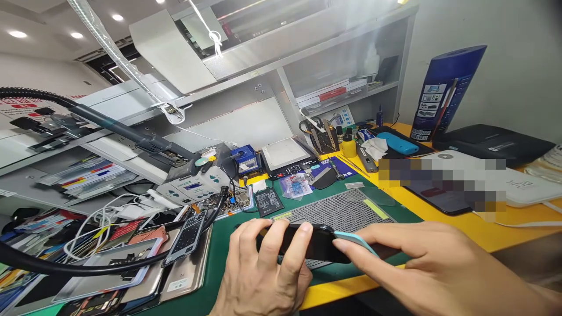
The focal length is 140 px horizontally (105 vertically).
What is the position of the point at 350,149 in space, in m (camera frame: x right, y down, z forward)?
(0.202, -0.031, 0.395)

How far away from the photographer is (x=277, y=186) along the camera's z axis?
40.8cm

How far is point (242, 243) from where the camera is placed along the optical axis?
15.4 cm

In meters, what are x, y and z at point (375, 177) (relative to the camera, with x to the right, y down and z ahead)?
(0.230, 0.061, 0.333)

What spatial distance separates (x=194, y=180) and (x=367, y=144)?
50.0cm

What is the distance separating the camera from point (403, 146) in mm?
337

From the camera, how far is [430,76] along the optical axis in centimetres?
27.6

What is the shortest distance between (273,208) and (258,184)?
13.0 centimetres

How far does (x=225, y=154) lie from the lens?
0.507m

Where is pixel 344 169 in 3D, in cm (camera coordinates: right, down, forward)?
(17.9, 4.1, 38.0)

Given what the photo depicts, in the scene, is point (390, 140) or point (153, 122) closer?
point (390, 140)

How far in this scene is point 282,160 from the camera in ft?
1.414

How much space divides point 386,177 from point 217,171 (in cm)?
42.9

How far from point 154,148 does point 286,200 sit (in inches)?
15.19

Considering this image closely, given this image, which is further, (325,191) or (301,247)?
(325,191)

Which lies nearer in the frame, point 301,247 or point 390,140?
point 301,247

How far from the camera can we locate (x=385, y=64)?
0.380 metres

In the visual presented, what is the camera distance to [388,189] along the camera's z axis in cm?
29.6

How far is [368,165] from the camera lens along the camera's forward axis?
0.347 m

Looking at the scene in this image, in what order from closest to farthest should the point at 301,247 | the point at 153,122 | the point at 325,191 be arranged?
the point at 301,247, the point at 325,191, the point at 153,122

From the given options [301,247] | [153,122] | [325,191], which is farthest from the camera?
[153,122]

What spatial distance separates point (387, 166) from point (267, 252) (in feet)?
1.114

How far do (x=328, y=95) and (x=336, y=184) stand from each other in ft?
1.011
